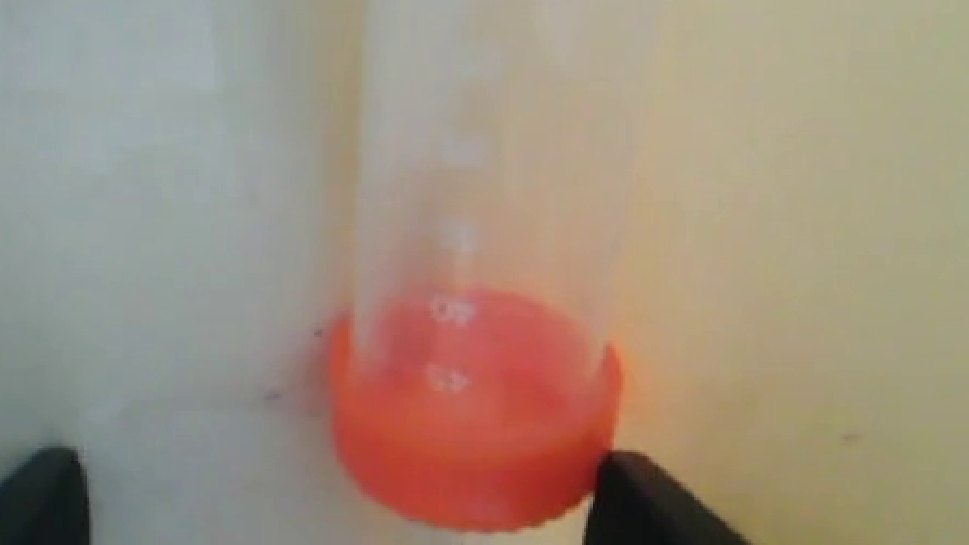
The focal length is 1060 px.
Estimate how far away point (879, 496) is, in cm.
17.1
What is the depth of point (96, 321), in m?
0.115
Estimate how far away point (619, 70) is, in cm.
13.0
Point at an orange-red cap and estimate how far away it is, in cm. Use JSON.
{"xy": [489, 453], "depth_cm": 11.6}
